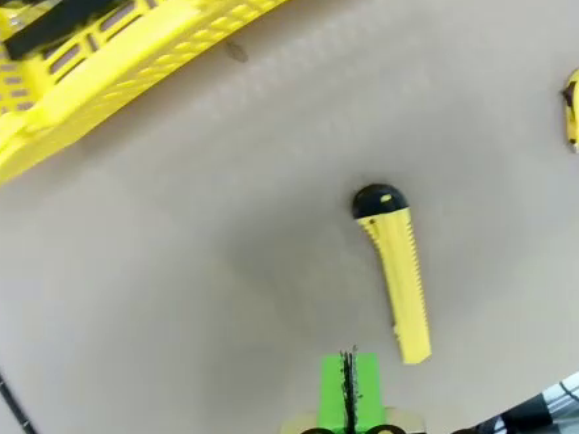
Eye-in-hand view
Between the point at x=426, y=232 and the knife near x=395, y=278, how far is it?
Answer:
About 3.9cm, straight-line.
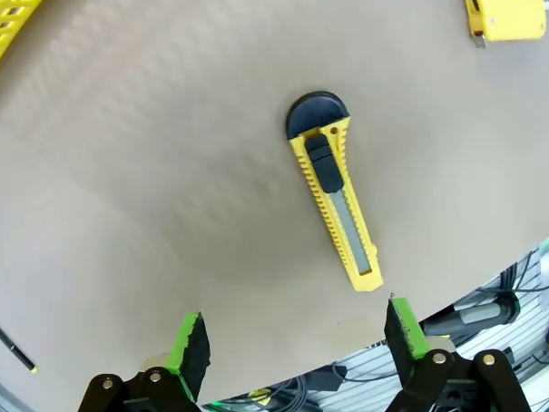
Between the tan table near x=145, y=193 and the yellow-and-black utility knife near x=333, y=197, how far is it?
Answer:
About 12.4cm, straight-line.
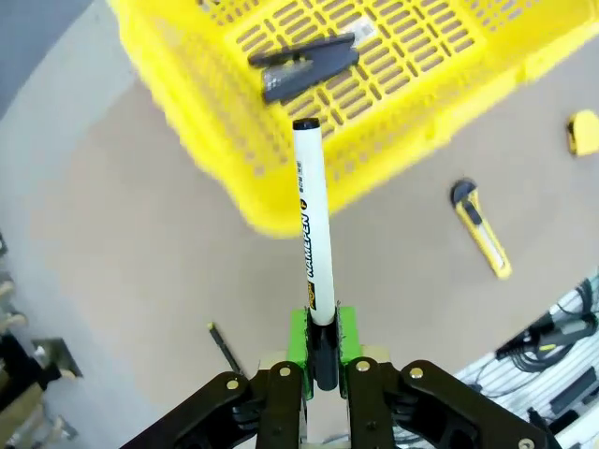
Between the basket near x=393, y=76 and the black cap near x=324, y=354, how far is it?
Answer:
About 32.9cm, straight-line.
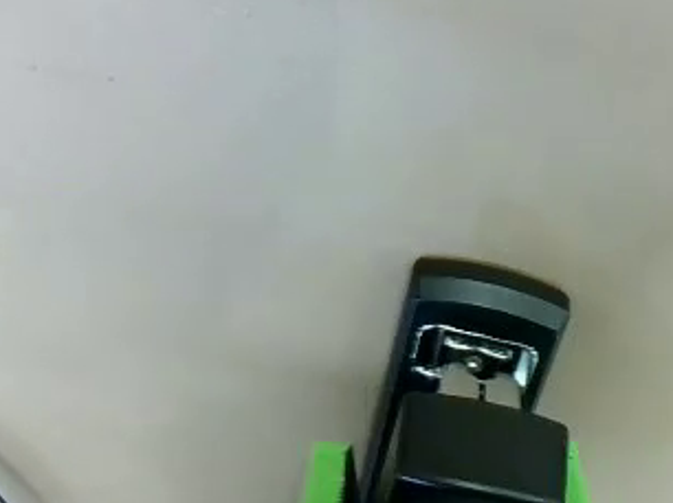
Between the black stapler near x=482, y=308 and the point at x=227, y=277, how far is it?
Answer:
About 5.4cm, straight-line.
